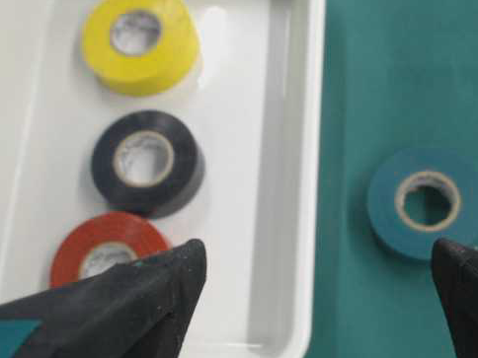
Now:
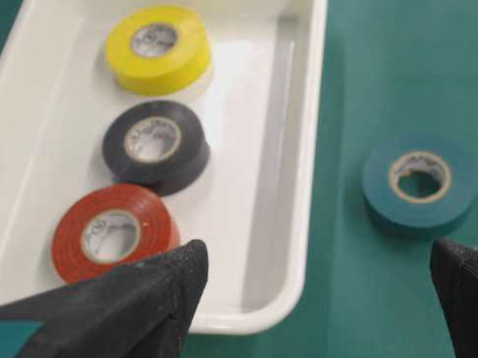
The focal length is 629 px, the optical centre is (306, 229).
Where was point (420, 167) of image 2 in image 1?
[428, 188]
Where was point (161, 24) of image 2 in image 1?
[141, 11]
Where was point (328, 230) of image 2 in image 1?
[332, 256]
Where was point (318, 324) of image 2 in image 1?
out of view
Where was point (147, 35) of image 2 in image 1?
[127, 23]
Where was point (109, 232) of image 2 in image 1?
[105, 260]
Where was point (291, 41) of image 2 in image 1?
[287, 26]
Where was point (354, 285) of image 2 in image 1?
[360, 318]
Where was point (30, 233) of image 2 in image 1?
[23, 261]
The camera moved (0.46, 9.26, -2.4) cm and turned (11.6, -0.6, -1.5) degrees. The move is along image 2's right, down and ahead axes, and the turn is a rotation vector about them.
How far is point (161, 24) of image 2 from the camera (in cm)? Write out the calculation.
Same point in image 1: (141, 11)
Lens distortion: small
Corrected for the turn = (141, 11) rotated by (-11.6, 0.6, 1.5) degrees = (160, 143)
Shift in y = 143 − 24 = 119 px
Pixels from centre = 143 − 229 = -86 px
Depth = (focal length × move down − pixels from centre × move ahead) / shift = (629 × 9.26 − (-86) × (-2.4)) / 119 = (5824.54 − 206.4) / 119 = 5618.14 / 119 = 47.2 cm
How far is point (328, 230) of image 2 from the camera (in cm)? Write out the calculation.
Same point in image 1: (332, 256)
Lens distortion: small
Corrected for the turn = (332, 256) rotated by (-11.6, 0.6, 1.5) degrees = (337, 387)
Shift in y = 387 − 230 = 157 px
Pixels from centre = 387 − 229 = 158 px
Depth = (focal length × move down − pixels from centre × move ahead) / shift = (629 × 9.26 − 158 × (-2.4)) / 157 = (5824.54 − (-379.2)) / 157 = 6203.74 / 157 = 39.5 cm
